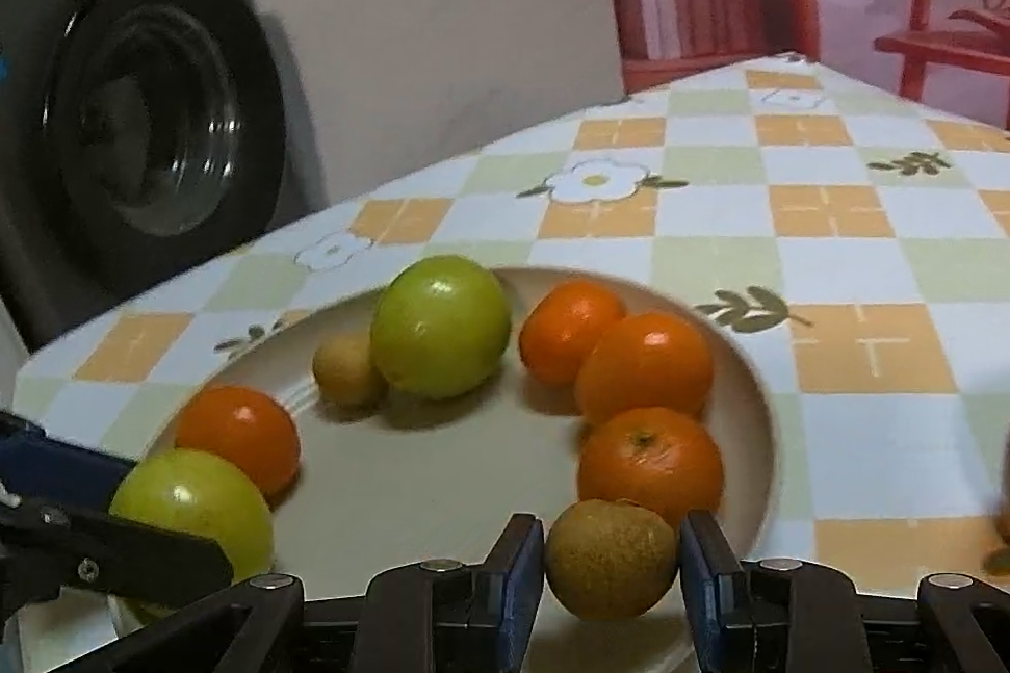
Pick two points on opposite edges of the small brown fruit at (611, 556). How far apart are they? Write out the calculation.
True size ≈ 2.2 cm
Edges: (602, 621), (619, 502)
Apparent size = √((619 − 602)² + (621 − 502)²) = 120 px
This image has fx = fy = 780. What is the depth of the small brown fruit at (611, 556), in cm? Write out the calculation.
Depth = focal length × true size / apparent size = 780 × 2.2 / 120 = 14.3 cm
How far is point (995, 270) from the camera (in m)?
0.302
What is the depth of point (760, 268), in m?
0.321
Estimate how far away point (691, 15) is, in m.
0.756
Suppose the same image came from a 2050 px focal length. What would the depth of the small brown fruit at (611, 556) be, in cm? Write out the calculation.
Depth = focal length × true size / apparent size = 2050 × 2.2 / 120 = 37.6 cm
